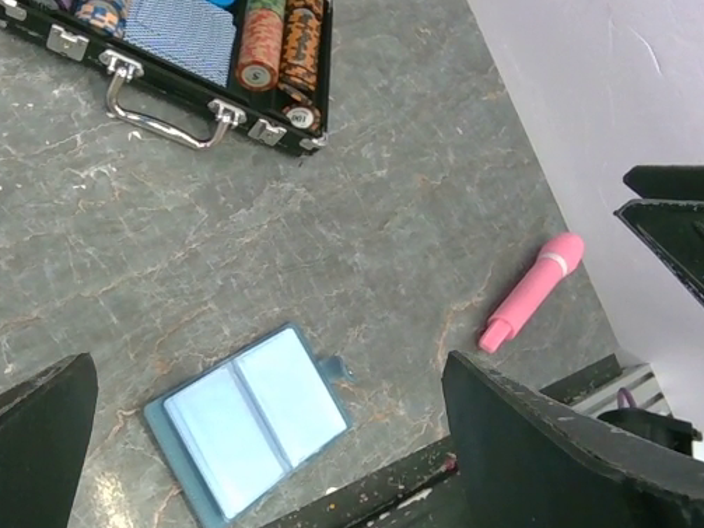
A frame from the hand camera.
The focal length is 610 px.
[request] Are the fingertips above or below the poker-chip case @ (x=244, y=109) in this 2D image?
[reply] In the 2D image, the fingertips are below the poker-chip case @ (x=244, y=109).
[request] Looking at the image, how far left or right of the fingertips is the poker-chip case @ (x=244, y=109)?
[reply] For the poker-chip case @ (x=244, y=109): 2.5 centimetres left.
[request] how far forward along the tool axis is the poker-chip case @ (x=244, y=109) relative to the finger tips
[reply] Approx. 37.7 centimetres.
